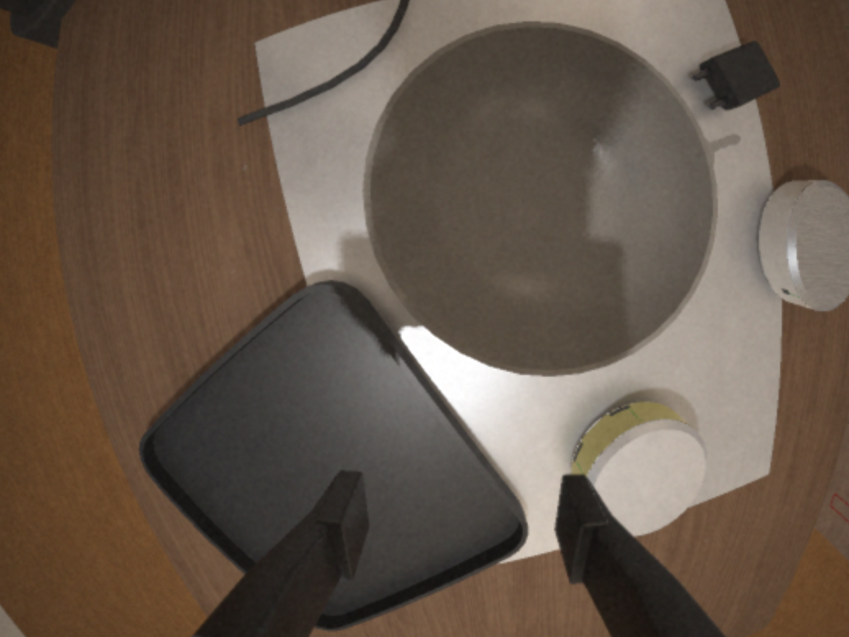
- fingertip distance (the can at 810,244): 24.2 centimetres
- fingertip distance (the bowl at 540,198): 15.4 centimetres
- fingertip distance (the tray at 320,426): 13.5 centimetres
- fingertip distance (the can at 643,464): 13.5 centimetres
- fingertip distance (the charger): 26.5 centimetres
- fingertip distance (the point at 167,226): 22.5 centimetres
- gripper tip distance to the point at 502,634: 26.2 centimetres
